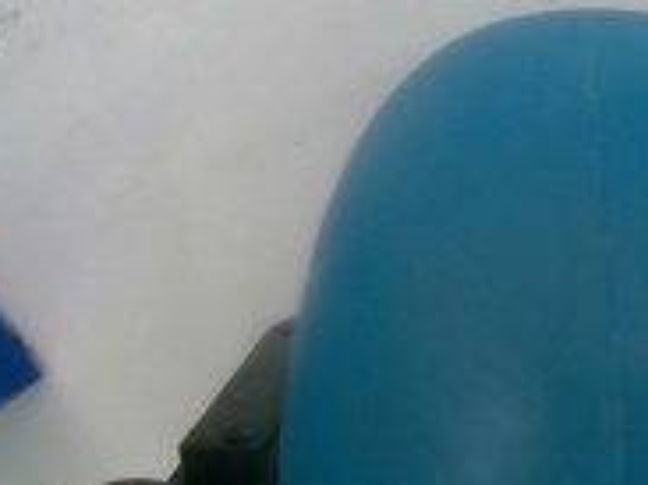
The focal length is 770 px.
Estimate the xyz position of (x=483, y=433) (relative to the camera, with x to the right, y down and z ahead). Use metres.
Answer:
(0.013, 0.016, 0.061)

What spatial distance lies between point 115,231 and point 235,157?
0.141 ft

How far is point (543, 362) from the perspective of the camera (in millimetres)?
63

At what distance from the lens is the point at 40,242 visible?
9.63 inches

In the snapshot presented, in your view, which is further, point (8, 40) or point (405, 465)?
point (8, 40)

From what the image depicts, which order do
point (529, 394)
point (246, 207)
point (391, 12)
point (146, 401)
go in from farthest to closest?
point (146, 401) > point (246, 207) > point (391, 12) > point (529, 394)

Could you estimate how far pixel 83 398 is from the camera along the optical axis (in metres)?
0.253

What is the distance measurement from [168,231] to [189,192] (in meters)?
0.013

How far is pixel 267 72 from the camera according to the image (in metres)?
0.217

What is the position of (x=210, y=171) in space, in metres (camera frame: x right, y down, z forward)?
(-0.030, -0.019, 0.227)

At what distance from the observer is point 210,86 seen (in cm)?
22.2

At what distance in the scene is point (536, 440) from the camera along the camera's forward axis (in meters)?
0.060

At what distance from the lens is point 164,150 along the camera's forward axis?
22.9 centimetres

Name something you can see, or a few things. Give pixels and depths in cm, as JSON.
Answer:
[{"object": "blue bottle", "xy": [603, 384], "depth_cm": 6.0}]

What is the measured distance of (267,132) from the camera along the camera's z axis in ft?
0.723

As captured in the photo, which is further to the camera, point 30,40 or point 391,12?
point 30,40

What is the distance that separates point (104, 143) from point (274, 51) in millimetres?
56

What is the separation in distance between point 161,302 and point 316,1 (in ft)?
0.318
